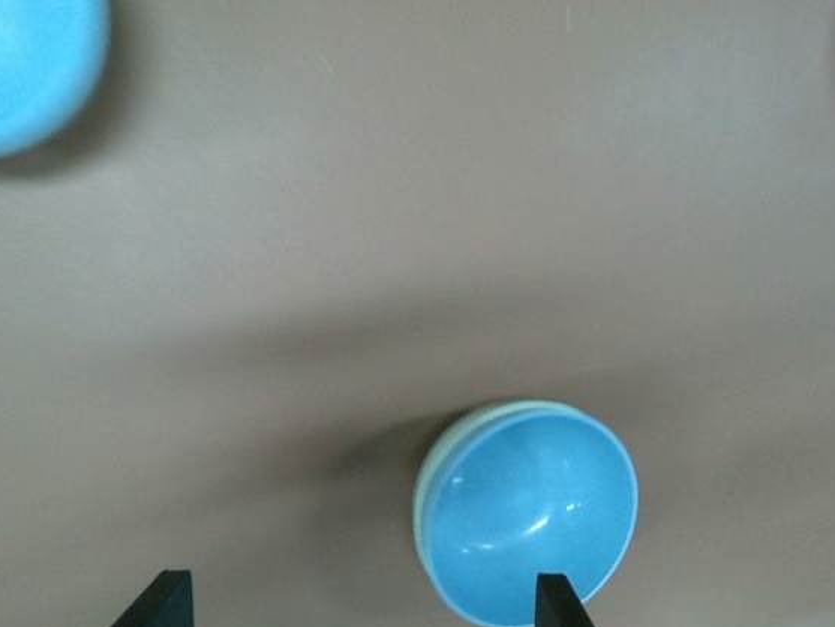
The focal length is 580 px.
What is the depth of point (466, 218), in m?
0.352
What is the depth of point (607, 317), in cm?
38.7
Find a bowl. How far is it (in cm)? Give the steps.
Position in the image: (526, 488)
Opposite edges: (414, 515), (636, 515)
Span in the image = 636 - 414 = 222 px
Real span ~ 13.5 cm
Depth = focal length * real span / span in the image = 580 * 13.5 / 222 = 35.3 cm
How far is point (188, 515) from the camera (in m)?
0.346
